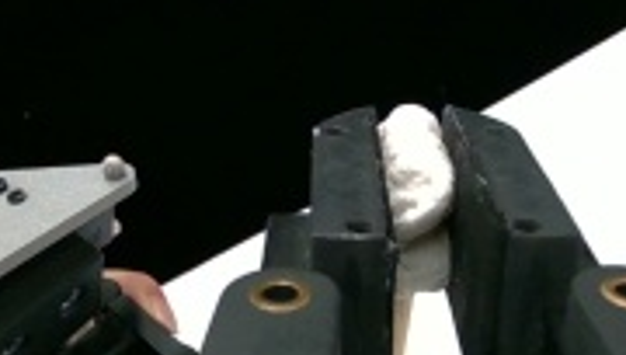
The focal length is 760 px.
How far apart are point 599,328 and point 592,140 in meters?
0.384

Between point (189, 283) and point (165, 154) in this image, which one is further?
point (165, 154)

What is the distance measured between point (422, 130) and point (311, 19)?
940 mm

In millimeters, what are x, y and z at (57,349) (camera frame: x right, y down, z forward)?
(-70, 47, 213)

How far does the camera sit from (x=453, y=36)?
1094mm

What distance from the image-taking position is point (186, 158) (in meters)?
1.058

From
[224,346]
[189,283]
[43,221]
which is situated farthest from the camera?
[189,283]

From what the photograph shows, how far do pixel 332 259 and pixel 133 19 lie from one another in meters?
0.947

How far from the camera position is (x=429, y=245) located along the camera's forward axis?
0.328 feet

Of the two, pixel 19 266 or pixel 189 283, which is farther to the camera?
pixel 189 283

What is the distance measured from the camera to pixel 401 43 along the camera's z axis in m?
1.078

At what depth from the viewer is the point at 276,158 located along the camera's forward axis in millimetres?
1095

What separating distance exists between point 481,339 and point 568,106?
0.413 metres

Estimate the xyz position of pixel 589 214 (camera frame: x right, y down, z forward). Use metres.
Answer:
(0.137, 0.018, 0.370)

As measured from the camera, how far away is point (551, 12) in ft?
3.683

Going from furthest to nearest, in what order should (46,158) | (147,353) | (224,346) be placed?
(46,158) → (147,353) → (224,346)

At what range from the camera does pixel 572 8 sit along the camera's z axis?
1129 millimetres

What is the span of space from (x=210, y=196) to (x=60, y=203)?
89.9 centimetres

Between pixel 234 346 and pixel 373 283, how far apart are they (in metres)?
0.019

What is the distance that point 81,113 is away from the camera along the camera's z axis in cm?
99.9

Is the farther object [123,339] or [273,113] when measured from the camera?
[273,113]

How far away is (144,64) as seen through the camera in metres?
0.996

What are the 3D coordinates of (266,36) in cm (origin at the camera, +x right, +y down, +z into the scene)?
(-6.3, -19.2, 102.2)
